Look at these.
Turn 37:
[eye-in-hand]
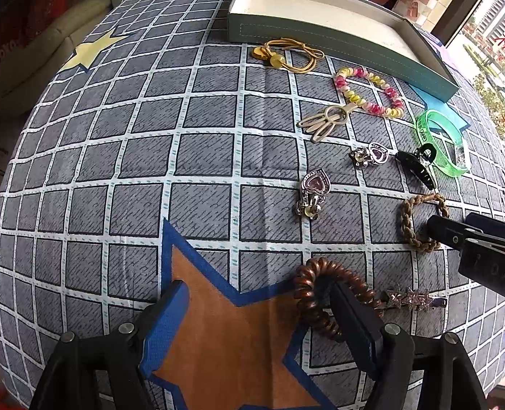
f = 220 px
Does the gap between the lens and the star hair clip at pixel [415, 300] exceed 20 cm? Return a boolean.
False
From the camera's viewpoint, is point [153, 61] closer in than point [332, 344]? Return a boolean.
False
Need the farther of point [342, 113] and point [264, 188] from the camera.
Point [342, 113].
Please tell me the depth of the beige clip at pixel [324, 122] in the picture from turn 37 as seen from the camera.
Approximately 15.4 cm.
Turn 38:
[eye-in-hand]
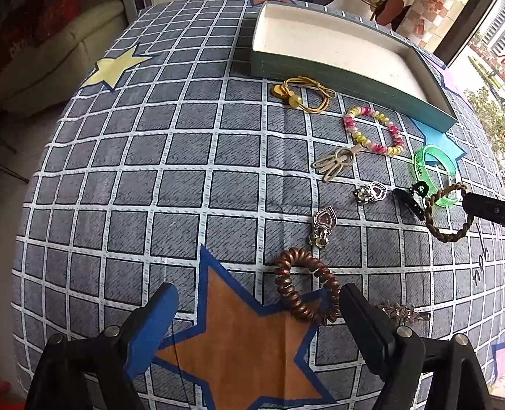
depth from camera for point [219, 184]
Approximately 17.5 cm.
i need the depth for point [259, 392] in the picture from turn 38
Approximately 12.3 cm.
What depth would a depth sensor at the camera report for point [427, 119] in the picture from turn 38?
Approximately 21.6 cm.
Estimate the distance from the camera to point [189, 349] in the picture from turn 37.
Approximately 10.5 cm.
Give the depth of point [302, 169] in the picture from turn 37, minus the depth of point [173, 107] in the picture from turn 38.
-6.1 cm.
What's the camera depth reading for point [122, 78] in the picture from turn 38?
Approximately 22.5 cm.
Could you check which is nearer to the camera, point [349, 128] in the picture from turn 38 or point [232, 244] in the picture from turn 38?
Point [232, 244] in the picture from turn 38.
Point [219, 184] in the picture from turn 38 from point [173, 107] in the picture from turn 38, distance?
Approximately 10.4 cm.
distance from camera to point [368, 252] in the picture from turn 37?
Approximately 12.8 cm.
